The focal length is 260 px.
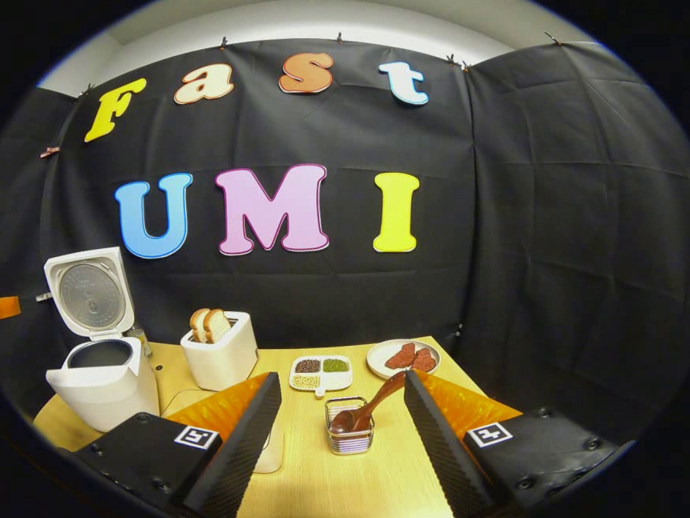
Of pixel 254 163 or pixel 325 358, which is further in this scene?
pixel 254 163

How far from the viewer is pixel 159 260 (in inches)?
27.53

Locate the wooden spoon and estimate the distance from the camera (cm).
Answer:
(366, 411), 33.0 cm

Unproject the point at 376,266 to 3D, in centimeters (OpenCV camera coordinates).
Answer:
(10.8, 2.8, 86.4)

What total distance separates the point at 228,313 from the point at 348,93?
95.1 centimetres

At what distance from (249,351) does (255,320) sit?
0.203 metres

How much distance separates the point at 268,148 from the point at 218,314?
59.7 centimetres

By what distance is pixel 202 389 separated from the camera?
0.485 m

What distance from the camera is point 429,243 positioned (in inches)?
35.37

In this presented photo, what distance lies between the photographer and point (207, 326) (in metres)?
0.497

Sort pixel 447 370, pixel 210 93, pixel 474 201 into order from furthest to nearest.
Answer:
pixel 474 201, pixel 210 93, pixel 447 370

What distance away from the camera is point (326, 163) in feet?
2.586

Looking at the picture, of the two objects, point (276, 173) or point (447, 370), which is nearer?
point (447, 370)

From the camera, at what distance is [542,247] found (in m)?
0.704

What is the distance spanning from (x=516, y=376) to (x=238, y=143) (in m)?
1.394

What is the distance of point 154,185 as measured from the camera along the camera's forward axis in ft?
2.122

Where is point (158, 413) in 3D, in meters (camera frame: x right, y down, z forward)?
(-0.396, 0.371, 0.327)

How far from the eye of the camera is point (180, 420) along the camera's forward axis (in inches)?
2.72
